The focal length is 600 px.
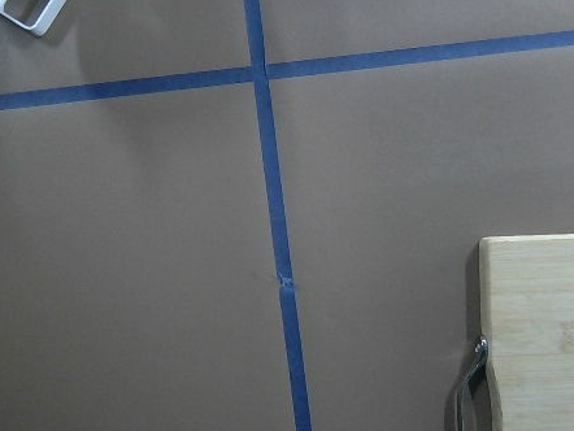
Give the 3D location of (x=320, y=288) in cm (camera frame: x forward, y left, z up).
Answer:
(38.5, -2.1, -4.7)

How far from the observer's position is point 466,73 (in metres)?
0.383

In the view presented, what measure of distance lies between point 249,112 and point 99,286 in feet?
0.478

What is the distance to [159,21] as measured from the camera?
1.274ft

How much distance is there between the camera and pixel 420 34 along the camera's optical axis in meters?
0.384

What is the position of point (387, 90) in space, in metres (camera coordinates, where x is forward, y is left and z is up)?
(0.384, -0.064, 0.080)

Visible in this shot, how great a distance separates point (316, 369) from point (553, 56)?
252 millimetres

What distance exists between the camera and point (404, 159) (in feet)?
1.259

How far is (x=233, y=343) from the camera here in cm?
38.6

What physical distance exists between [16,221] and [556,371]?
35.0cm

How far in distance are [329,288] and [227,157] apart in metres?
0.106

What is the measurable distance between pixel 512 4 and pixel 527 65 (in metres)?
0.040

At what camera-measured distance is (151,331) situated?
38.7cm

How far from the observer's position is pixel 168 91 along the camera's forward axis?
15.27 inches

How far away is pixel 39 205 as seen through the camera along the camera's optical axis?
390 millimetres

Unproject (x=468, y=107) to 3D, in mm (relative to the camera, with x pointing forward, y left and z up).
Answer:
(383, -116, 70)

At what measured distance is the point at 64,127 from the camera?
1.277 ft

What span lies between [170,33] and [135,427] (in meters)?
0.251
